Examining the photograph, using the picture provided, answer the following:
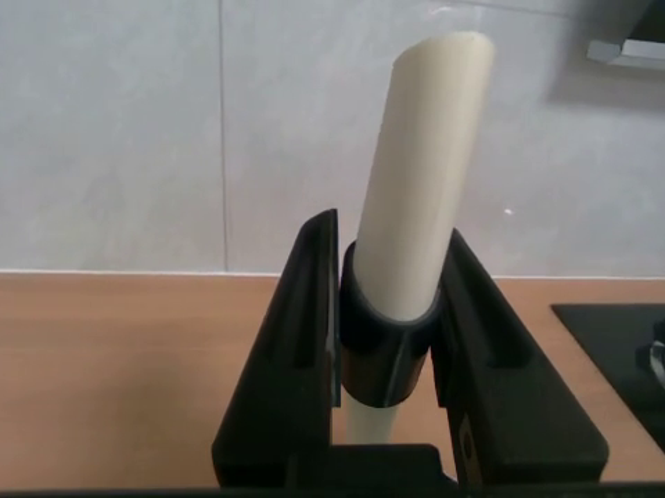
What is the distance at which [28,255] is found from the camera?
0.651 meters

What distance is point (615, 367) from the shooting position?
0.597 meters

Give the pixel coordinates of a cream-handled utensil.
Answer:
(419, 208)

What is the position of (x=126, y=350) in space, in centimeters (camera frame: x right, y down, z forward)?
(-23.6, 11.7, 51.8)

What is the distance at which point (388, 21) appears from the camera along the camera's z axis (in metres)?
0.527

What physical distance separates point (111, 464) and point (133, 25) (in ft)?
1.478

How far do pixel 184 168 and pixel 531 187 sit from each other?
0.517m

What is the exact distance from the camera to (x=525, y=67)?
57.9 centimetres

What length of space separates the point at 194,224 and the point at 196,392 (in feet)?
0.866

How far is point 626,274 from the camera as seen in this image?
0.812 metres

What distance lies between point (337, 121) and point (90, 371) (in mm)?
415

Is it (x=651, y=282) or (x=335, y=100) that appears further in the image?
(x=651, y=282)

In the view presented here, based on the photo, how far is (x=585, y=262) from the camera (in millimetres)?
786

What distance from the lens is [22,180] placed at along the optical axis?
58.8 centimetres

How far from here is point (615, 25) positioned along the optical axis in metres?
0.536

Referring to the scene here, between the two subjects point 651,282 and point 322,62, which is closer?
point 322,62

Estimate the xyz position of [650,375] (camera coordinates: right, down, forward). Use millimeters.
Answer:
(432, 172, 592)

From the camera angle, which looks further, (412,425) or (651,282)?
(651,282)
